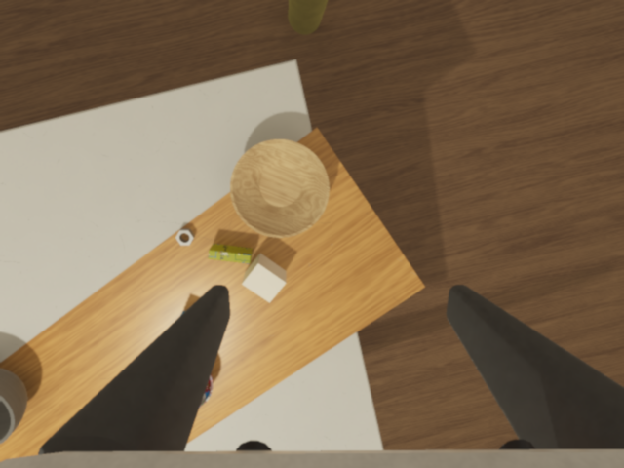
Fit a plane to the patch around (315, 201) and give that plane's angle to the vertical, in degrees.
about 45°

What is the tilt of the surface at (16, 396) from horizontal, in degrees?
about 83°

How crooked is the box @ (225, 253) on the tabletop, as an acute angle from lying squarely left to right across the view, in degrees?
about 9°

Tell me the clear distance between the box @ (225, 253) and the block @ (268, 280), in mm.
about 6 mm

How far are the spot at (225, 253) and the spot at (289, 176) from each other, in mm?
about 124 mm

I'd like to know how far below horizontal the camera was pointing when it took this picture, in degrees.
about 73°

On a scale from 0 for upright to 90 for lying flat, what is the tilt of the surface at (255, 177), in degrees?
about 49°

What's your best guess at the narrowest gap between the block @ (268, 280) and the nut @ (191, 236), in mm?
about 80 mm

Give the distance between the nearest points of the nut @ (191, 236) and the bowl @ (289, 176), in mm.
about 75 mm

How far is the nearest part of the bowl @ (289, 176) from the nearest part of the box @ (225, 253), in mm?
about 35 mm

